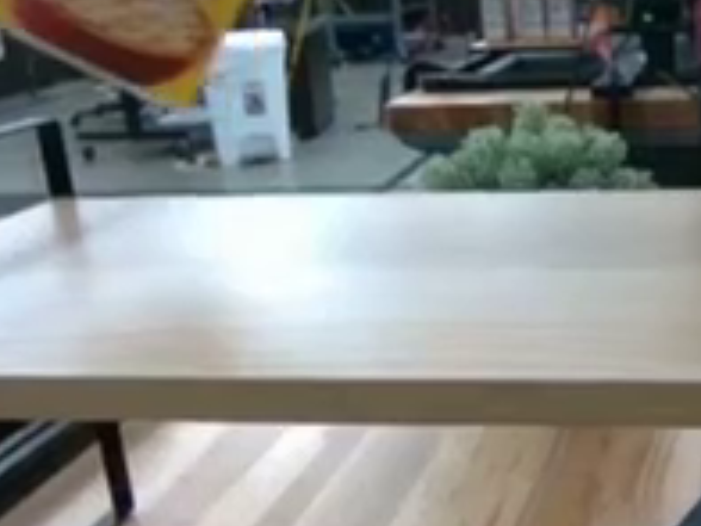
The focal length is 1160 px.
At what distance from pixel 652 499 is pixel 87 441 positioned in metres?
0.313

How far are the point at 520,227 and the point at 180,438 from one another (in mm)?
309

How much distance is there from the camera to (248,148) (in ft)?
13.064

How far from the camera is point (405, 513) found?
54.0 cm

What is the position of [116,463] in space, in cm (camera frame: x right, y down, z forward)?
(-10.9, 9.8, 60.3)

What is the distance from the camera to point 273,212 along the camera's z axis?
48.1 centimetres

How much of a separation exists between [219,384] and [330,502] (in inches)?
10.74

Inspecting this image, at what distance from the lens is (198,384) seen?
0.304 meters

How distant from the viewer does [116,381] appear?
0.313 meters

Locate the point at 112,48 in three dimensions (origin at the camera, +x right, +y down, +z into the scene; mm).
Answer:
(-77, -73, 436)

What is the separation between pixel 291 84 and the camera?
13.096 feet

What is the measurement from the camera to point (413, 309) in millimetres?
341

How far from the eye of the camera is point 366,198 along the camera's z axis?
0.489 m

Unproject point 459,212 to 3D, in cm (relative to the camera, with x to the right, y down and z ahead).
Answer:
(4.2, -1.9, 45.2)

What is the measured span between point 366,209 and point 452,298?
0.135 meters

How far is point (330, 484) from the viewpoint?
1.911 ft
